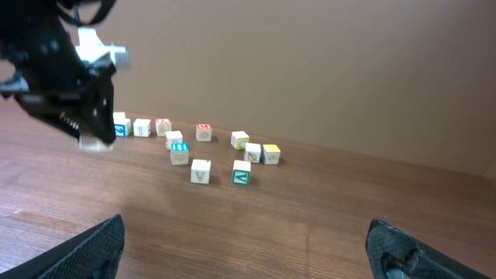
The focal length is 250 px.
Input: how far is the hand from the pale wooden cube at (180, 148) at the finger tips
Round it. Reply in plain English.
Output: Distance from the fingertips to the pale wooden cube at (180, 148): 39cm.
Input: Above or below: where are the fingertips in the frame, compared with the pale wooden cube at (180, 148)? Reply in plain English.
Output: In the frame, the fingertips are below the pale wooden cube at (180, 148).
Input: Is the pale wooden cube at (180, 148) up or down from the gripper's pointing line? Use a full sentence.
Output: Move down.
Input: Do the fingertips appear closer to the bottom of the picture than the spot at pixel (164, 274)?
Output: No.
